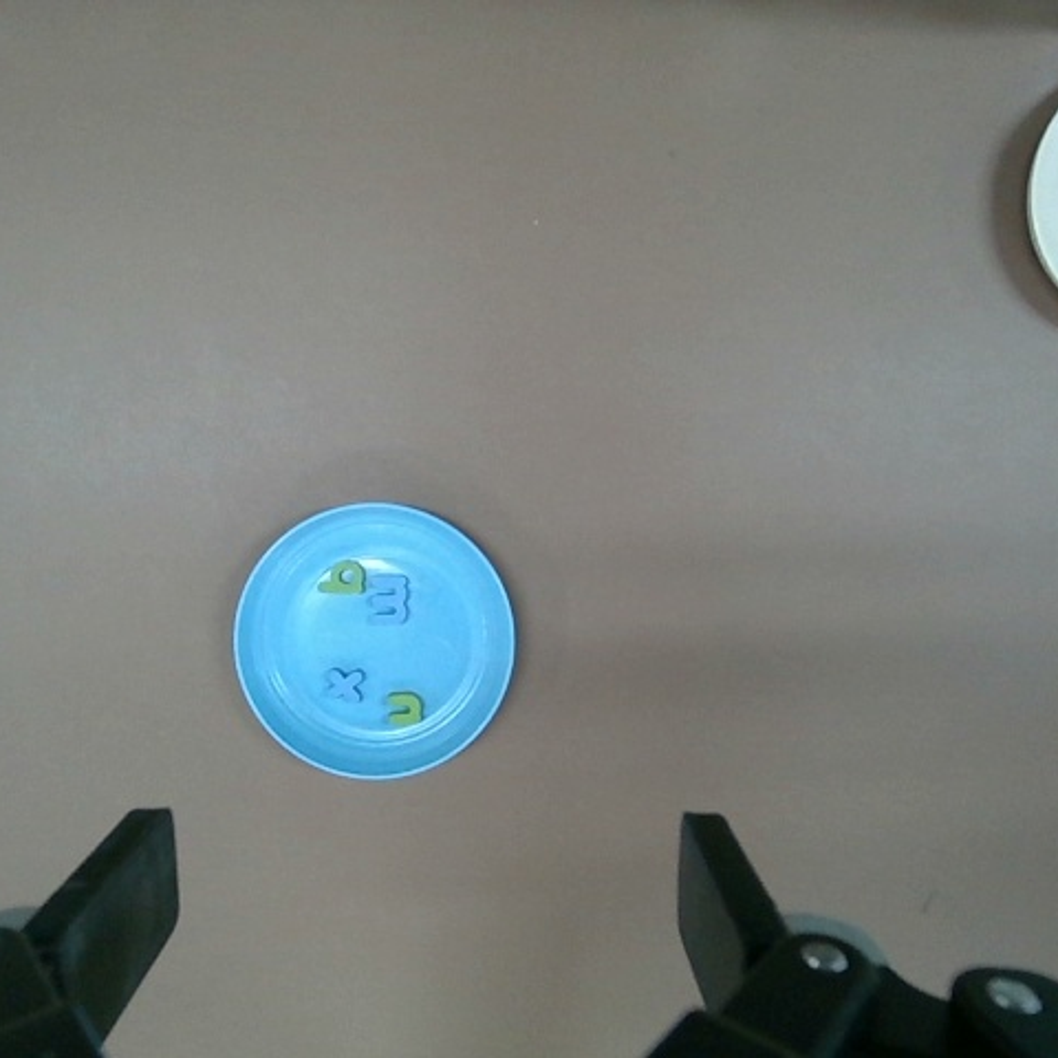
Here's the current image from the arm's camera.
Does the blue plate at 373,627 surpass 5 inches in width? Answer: Yes
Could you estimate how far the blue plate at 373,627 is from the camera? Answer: That's 628 millimeters.
